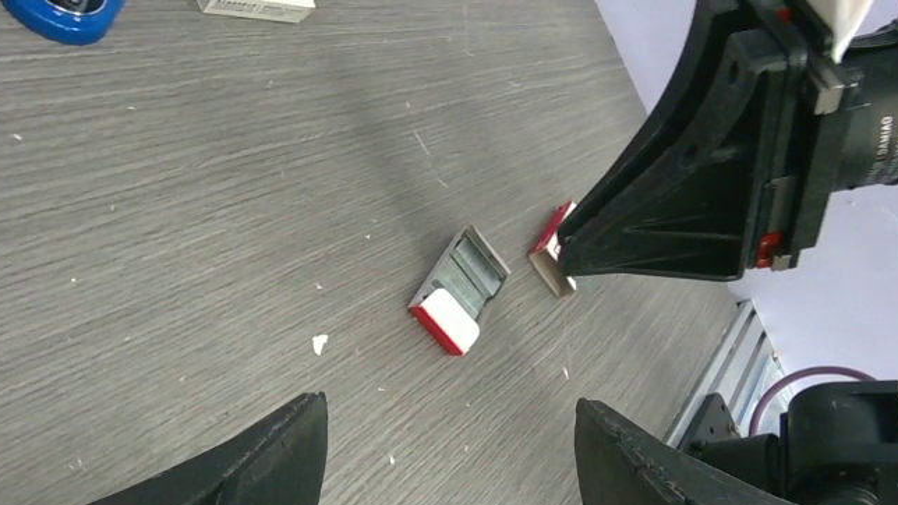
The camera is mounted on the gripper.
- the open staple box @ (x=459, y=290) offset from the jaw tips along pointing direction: 0.149 m
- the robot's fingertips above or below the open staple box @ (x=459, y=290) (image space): below
